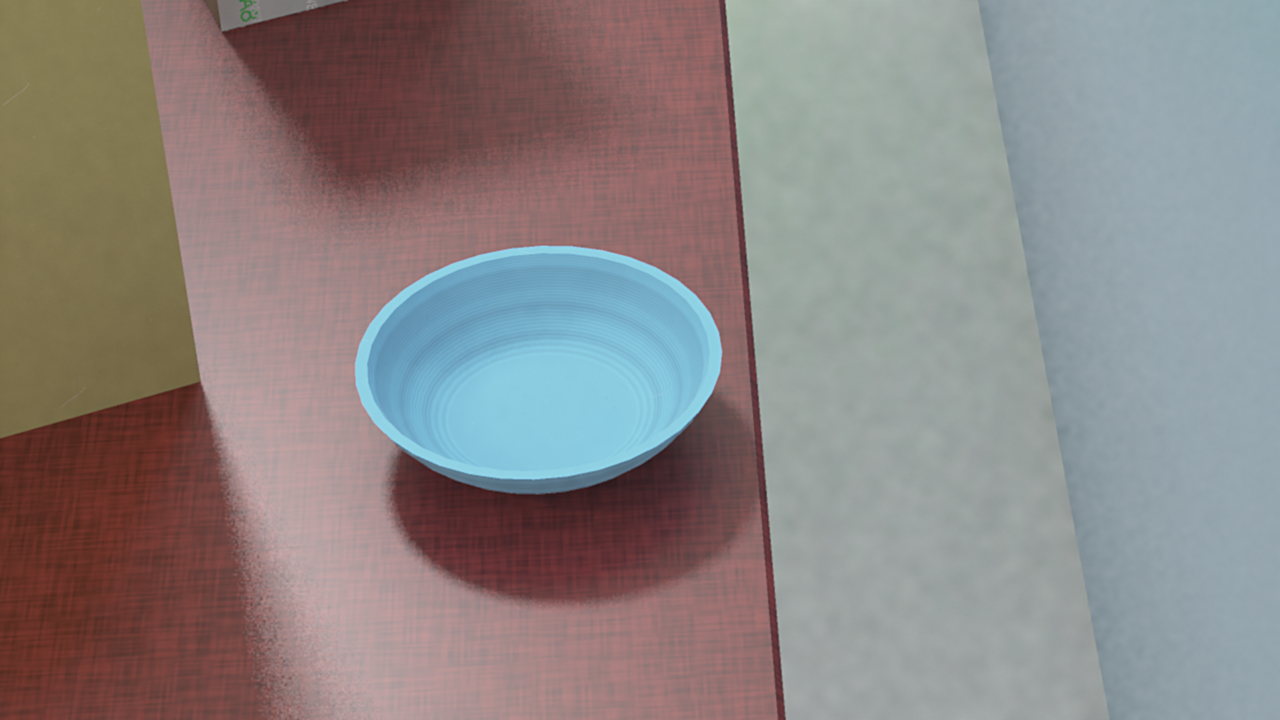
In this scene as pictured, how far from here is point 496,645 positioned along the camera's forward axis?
0.845 meters

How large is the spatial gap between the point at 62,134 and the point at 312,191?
13.4cm

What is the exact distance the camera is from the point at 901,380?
2.000 metres

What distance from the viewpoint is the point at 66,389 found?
35.86 inches

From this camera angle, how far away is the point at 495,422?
0.902 metres

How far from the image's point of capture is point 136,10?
85.2 centimetres

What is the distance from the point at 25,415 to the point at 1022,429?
111.5 centimetres

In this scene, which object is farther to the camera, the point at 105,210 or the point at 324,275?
the point at 324,275

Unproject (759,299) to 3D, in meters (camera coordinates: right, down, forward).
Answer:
(0.070, -0.035, 2.062)

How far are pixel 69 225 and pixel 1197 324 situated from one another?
66.0 cm

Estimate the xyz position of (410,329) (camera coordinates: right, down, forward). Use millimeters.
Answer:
(-59, -8, 912)

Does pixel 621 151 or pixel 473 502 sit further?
pixel 621 151

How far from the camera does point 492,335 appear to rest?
3.029 ft

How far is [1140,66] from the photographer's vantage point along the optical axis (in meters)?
1.556

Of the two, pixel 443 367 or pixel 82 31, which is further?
pixel 443 367

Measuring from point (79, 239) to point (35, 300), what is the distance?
20 millimetres

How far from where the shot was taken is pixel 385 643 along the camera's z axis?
33.34 inches
